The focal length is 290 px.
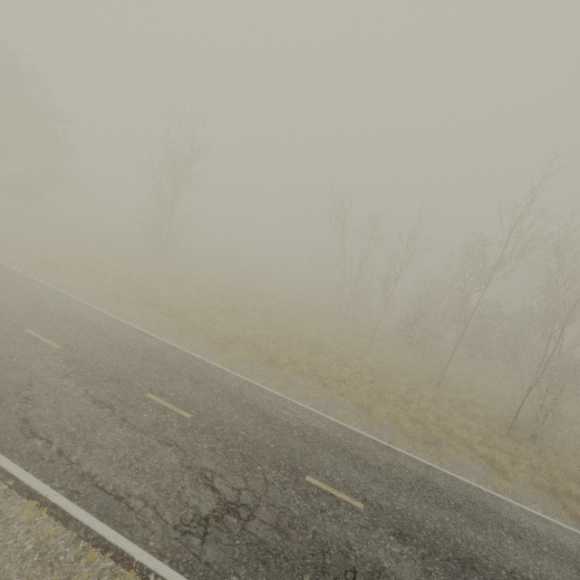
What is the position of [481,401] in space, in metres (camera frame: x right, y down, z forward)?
(12.29, 7.18, 18.59)

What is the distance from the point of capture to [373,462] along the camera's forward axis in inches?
402

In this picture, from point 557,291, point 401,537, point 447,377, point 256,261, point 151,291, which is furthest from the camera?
point 256,261

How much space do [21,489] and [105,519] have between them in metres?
1.98

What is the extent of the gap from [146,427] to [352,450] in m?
7.01

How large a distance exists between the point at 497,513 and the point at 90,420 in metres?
13.3

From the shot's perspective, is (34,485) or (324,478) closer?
(34,485)

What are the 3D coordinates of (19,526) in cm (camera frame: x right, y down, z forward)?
(-534, 468, 573)

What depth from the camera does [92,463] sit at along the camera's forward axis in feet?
23.5

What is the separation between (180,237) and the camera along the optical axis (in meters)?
28.9

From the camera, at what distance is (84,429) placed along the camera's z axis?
7.96m

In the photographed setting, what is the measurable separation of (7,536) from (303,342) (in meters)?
15.1

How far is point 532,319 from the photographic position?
25.8 metres

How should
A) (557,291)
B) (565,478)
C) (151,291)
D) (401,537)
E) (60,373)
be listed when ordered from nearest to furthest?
1. (401,537)
2. (60,373)
3. (565,478)
4. (557,291)
5. (151,291)

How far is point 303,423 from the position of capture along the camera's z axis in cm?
1107

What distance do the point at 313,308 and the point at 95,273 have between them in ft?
57.6

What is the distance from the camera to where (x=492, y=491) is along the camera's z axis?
10.8m

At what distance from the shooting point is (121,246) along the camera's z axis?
90.7 feet

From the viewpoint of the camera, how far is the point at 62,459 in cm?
705

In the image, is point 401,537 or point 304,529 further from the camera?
point 401,537

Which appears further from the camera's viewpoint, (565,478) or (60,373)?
(565,478)

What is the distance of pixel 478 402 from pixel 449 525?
1247 centimetres
